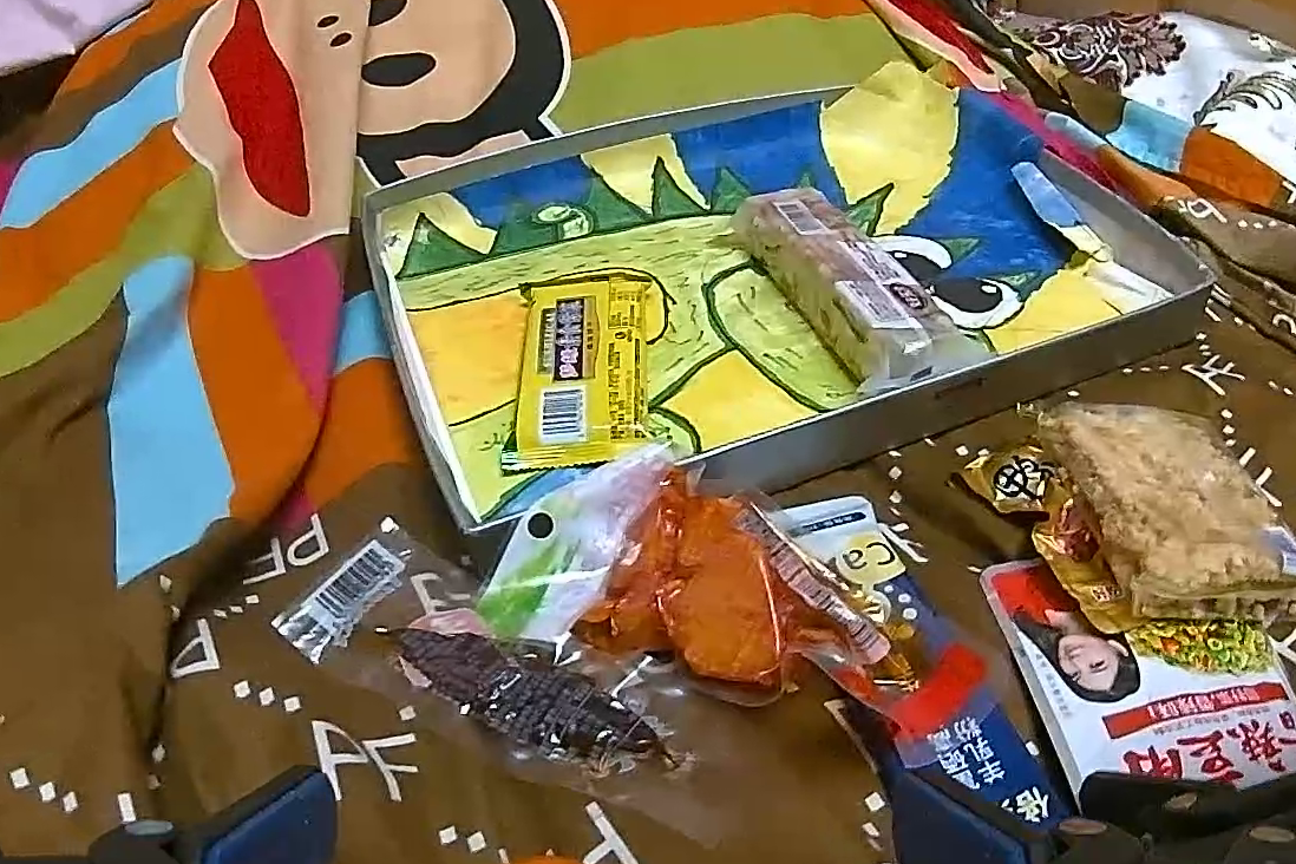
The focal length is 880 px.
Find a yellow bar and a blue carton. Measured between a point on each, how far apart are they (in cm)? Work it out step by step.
Yellow bar: at (583, 374), depth ≈ 33.3 cm
Blue carton: at (987, 759), depth ≈ 20.3 cm
Offset across the image ≈ 16.2 cm
Depth offset = 33.3 - 20.3 = 13.0 cm
Total distance = √(offset across the image² + depth offset²) = √(16.2² + 13.0²) = 20.8 cm
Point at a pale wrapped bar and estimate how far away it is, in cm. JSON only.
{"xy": [845, 282], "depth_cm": 32.5}
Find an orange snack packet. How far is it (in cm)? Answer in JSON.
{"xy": [714, 589], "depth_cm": 23.2}
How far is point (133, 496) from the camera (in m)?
0.274
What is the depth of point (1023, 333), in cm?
34.4
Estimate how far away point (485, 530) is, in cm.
26.4
